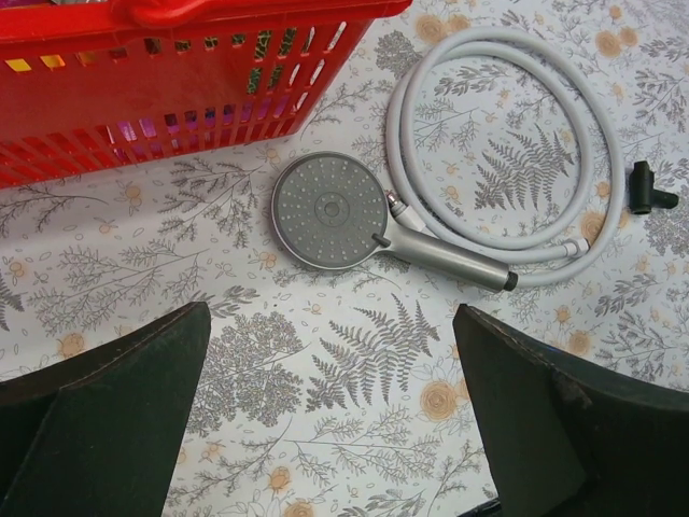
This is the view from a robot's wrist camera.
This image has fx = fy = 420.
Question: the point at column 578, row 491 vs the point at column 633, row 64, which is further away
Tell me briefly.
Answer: That's the point at column 633, row 64.

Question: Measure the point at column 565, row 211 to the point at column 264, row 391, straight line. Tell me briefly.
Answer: About 0.400 m apart.

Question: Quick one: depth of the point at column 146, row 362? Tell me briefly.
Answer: The point at column 146, row 362 sits about 0.102 m away.

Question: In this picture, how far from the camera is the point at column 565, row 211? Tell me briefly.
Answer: It's about 0.499 m away.

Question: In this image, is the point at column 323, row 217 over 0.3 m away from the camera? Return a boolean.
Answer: true

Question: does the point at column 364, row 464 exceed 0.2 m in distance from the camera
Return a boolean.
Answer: true

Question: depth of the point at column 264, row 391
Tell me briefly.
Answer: Roughly 0.396 m from the viewpoint.

